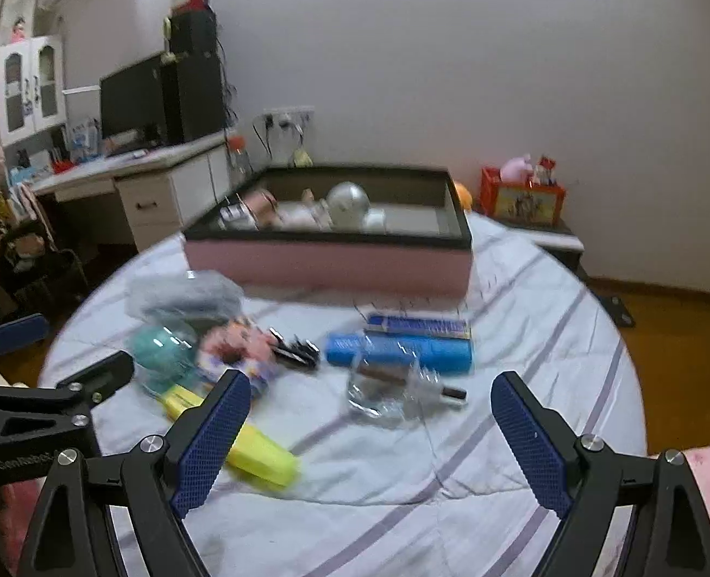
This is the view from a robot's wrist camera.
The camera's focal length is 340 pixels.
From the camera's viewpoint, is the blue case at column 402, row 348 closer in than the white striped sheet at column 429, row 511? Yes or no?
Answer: no
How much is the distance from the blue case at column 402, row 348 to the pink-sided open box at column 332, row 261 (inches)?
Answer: approximately 4.3 inches
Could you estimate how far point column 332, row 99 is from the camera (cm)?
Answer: approximately 124.9 centimeters
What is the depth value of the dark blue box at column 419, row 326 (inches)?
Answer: approximately 9.6 inches
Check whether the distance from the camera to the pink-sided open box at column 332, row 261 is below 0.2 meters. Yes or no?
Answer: no
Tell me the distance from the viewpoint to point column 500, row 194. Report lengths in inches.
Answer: approximately 45.2 inches
